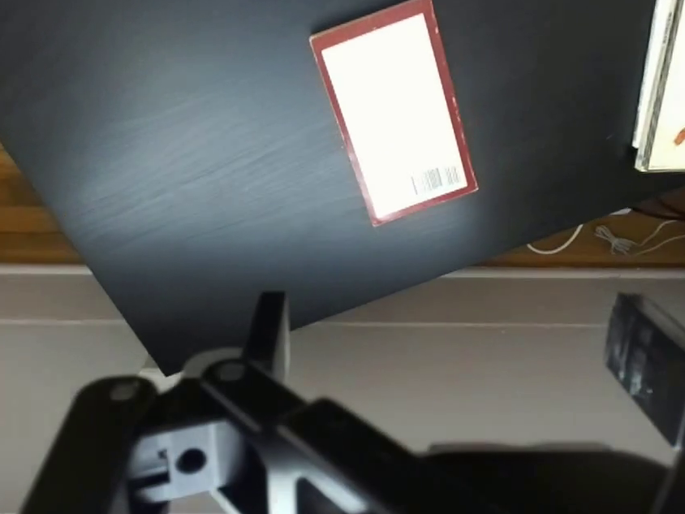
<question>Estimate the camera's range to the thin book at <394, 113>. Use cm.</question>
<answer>55 centimetres</answer>
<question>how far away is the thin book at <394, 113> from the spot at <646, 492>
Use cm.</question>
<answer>49 centimetres</answer>
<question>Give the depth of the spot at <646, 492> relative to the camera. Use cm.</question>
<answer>9 centimetres</answer>
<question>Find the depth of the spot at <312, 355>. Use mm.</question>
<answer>890 millimetres</answer>
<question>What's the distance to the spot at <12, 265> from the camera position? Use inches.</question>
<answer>42 inches</answer>
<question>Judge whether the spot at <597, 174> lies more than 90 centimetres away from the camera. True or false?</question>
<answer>False</answer>
